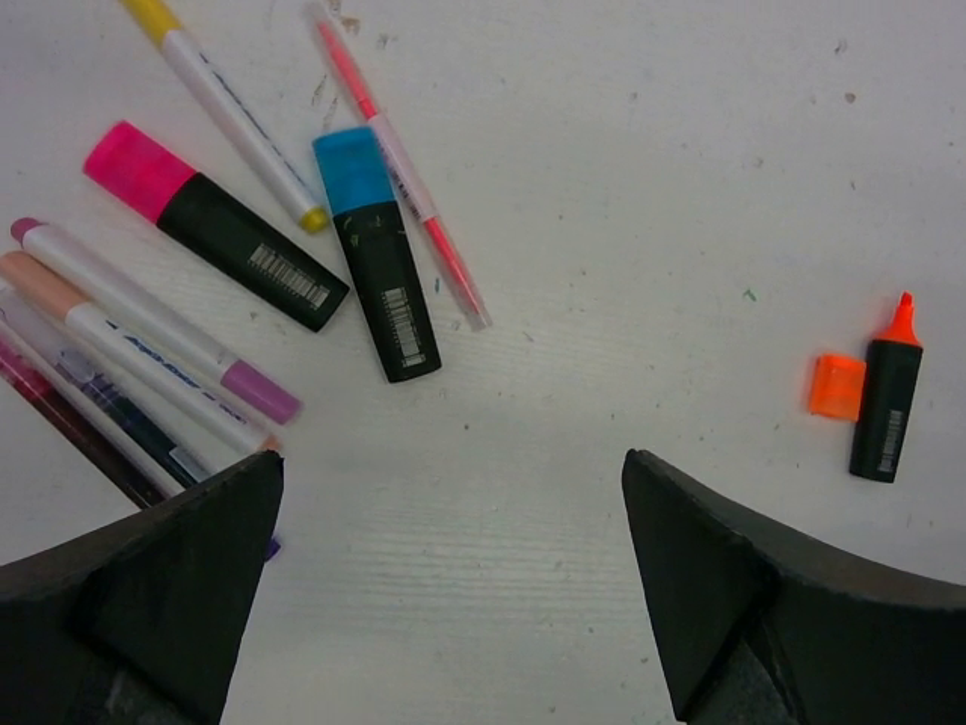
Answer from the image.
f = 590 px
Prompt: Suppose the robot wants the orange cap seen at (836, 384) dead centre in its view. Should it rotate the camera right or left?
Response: right

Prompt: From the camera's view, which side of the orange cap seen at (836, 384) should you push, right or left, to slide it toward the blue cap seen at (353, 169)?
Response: right

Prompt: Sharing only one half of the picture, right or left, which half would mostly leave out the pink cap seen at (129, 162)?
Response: right

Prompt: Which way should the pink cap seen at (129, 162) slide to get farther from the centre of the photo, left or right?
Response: left

